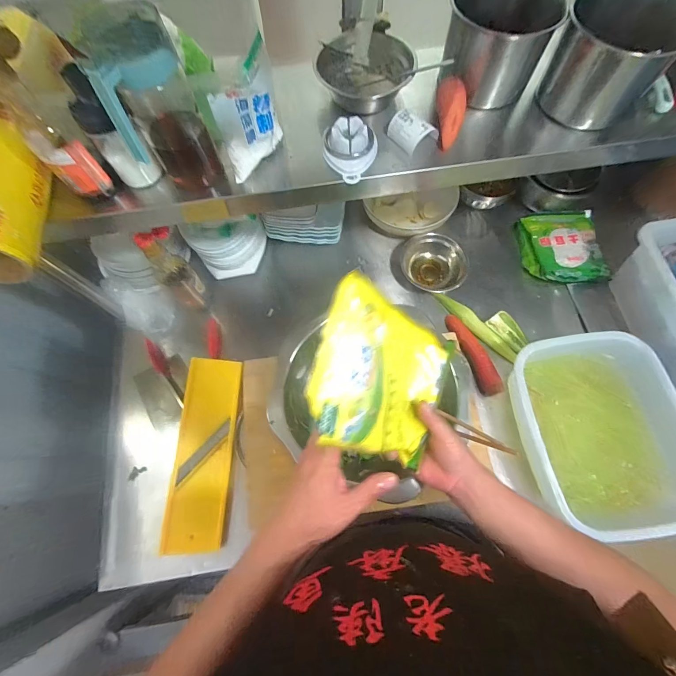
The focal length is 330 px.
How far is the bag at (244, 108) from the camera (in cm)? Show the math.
Opposite edges: (259, 32), (237, 183)
Physical span: about 19.8 cm
Apparent span = sqrt((259 - 237)^2 + (183 - 32)^2) = 153 px
Depth = focal length * physical span / apparent span = 330 * 19.8 / 153 = 42.7 cm
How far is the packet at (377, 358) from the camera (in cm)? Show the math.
Opposite edges: (366, 277), (319, 445)
Physical span: about 19.4 cm
Apparent span = sqrt((366 - 319)^2 + (445 - 277)^2) = 174 px
Depth = focal length * physical span / apparent span = 330 * 19.4 / 174 = 36.8 cm
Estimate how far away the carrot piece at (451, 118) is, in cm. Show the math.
Opposite edges: (449, 76), (449, 149)
Physical span: about 10.7 cm
Apparent span = 149 - 76 = 73 px
Depth = focal length * physical span / apparent span = 330 * 10.7 / 73 = 48.4 cm
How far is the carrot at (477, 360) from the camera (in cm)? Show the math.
Opposite edges: (455, 316), (495, 395)
Physical span: about 18.7 cm
Apparent span = sqrt((495 - 455)^2 + (395 - 316)^2) = 89 px
Depth = focal length * physical span / apparent span = 330 * 18.7 / 89 = 69.3 cm
